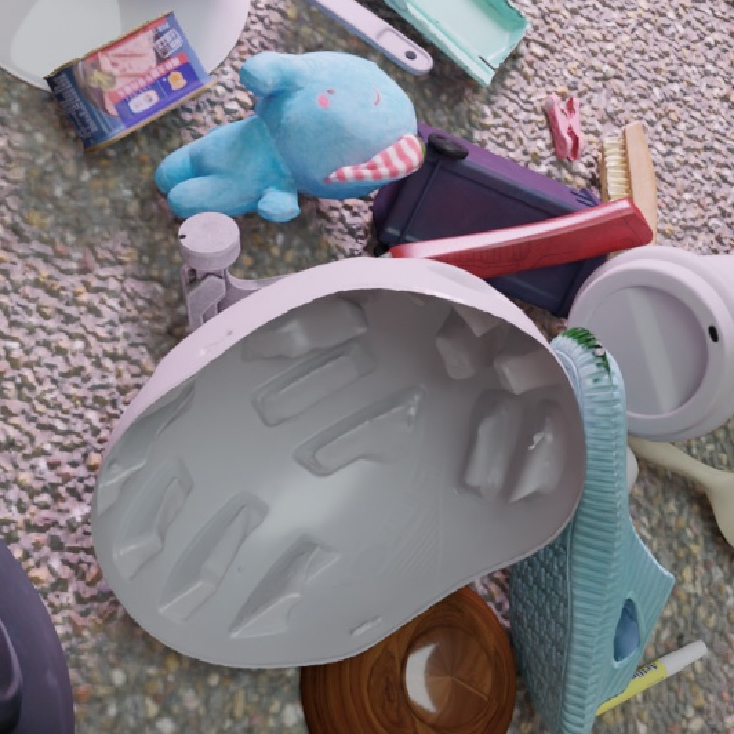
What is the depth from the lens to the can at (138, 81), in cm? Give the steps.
Edge pixels: (64, 115), (192, 46)
Actual size across the line of sight ≈ 9.7 cm
Size in pixels = √((192 - 64)² + (115 - 46)²) = 145 px
Focal length ≈ 1270 px
Depth = focal length × actual size / size in pixels = 1270 × 9.7 / 145 = 85.0 cm
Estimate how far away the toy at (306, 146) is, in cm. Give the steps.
Edge pixels: (159, 163), (422, 163)
Actual size across the line of sight ≈ 17.6 cm
Size in pixels = 422 - 159 = 263 px
Depth = focal length × actual size / size in pixels = 1270 × 17.6 / 263 = 85.0 cm
